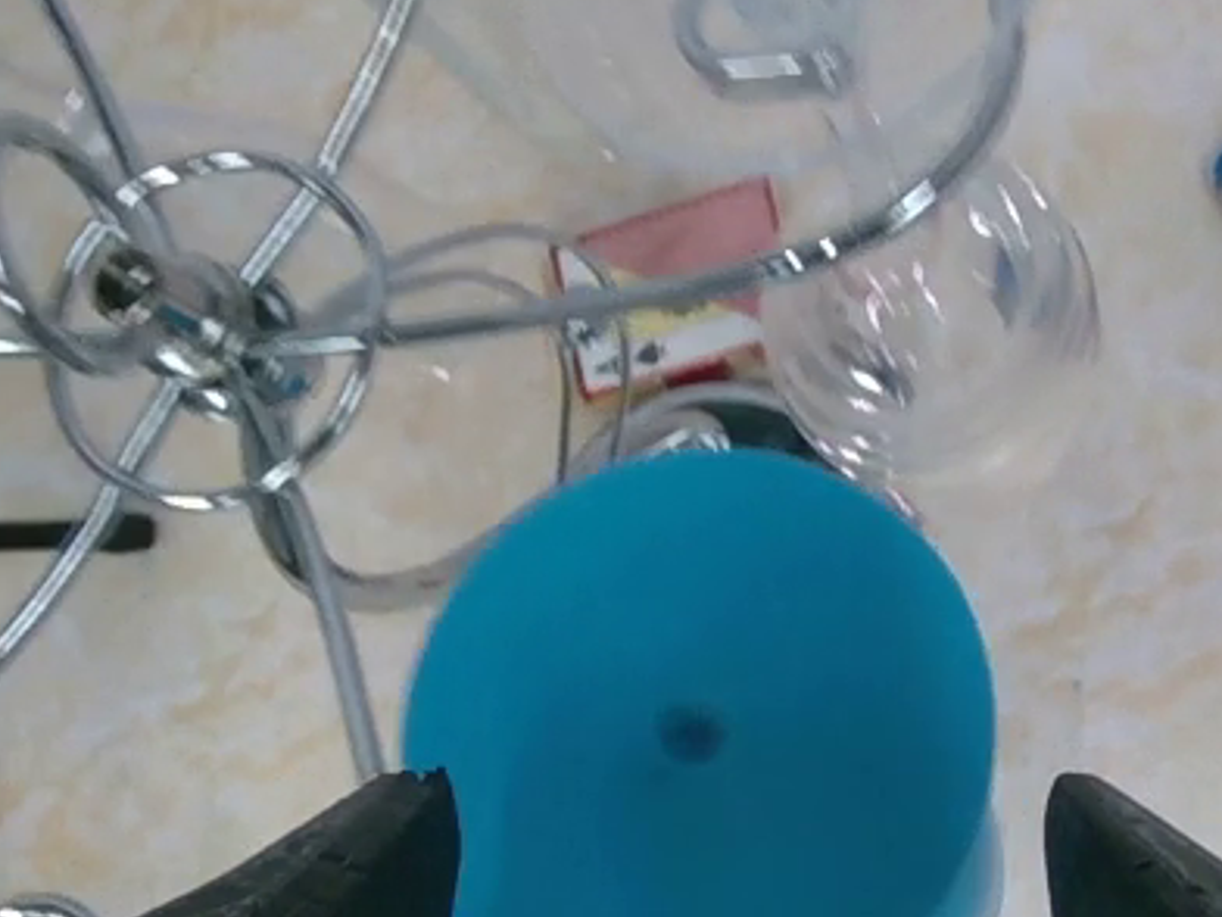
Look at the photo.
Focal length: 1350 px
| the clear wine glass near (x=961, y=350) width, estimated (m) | 0.118 |
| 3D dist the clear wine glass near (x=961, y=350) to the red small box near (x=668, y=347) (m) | 0.110 |
